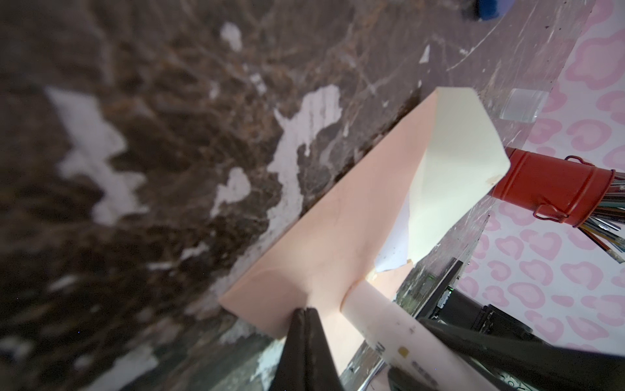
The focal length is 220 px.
the spot at pixel <240, 373> depth value (metres): 0.08
nearer item, the spot at pixel <395, 143> vs the spot at pixel <191, 171>: spot at pixel <191, 171>
foreground pick, the spot at pixel <541, 271> vs the spot at pixel <348, 316>: spot at pixel <348, 316>
range the spot at pixel <240, 373> to the spot at pixel <395, 143> (metres): 0.11
measured depth of the spot at pixel <348, 113> (metres): 0.07
sensor-to-spot at pixel <395, 35> distance (metres): 0.07
the spot at pixel <348, 316> / the spot at pixel <191, 171> distance (metres): 0.11
